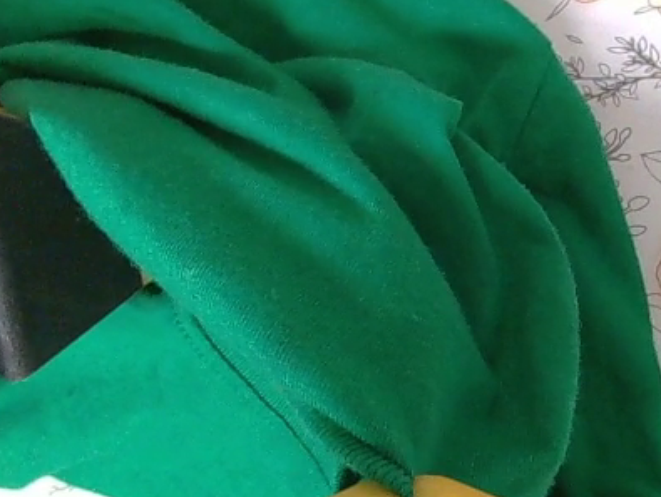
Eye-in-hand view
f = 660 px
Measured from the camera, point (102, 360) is 22.4 cm away.
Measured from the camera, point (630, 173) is 19.3 cm away.
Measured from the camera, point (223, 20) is 22.9 cm away.
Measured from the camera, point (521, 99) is 19.3 cm away.
